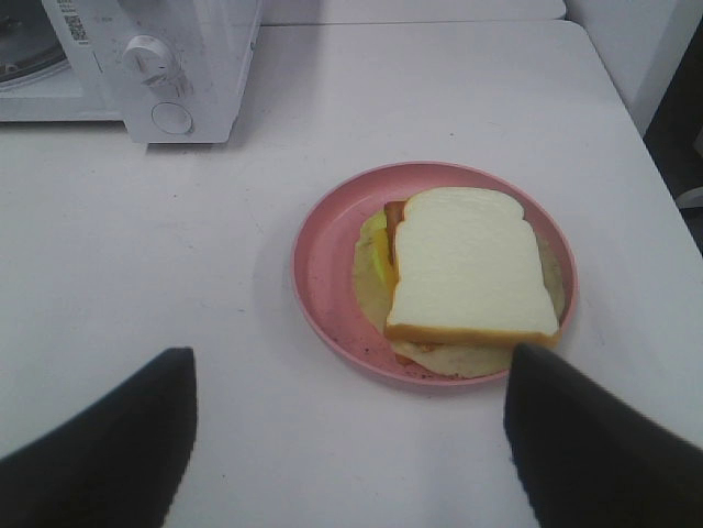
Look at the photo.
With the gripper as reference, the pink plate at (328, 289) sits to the left.
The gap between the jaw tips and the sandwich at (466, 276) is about 26.6 cm.
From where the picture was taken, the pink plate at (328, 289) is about 43.0 cm away.
